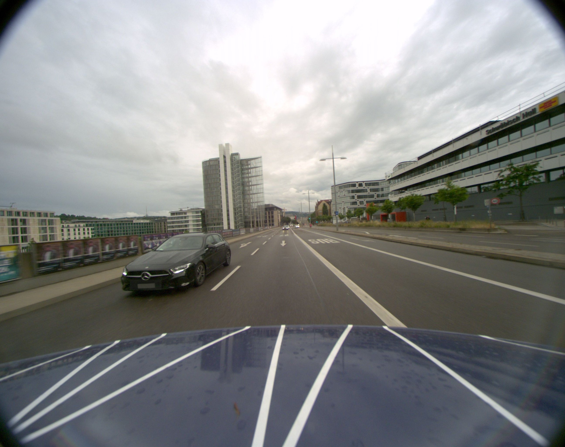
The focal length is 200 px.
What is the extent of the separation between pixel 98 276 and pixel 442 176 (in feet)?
234

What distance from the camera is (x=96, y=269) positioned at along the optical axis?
705 cm

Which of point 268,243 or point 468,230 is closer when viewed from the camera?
point 268,243

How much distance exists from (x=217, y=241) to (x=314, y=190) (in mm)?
66135

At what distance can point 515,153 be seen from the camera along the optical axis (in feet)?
114

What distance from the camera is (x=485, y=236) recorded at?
614 inches

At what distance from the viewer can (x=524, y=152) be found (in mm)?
34791

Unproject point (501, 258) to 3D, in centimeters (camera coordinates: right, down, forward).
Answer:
(785, 119, 714)

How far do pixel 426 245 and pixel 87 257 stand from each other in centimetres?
1518

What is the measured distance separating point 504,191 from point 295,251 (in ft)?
138

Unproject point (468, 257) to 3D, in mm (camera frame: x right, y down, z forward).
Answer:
(7277, 1237, 7830)

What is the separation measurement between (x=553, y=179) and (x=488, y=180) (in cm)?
926

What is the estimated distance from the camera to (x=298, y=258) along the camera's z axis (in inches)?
341

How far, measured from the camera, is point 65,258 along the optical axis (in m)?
6.02

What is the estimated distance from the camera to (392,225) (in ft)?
122

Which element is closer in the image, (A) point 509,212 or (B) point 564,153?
(B) point 564,153

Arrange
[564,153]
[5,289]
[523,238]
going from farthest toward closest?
[564,153] > [523,238] > [5,289]

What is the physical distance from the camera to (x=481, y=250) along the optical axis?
813 centimetres

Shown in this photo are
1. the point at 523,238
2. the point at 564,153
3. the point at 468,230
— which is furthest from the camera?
the point at 564,153

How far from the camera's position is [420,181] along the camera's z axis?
201 ft

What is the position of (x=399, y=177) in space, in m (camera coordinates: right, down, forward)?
(40.16, -16.67, 68.74)

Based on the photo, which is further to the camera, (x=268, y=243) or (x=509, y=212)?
(x=509, y=212)

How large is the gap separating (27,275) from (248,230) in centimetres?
2929
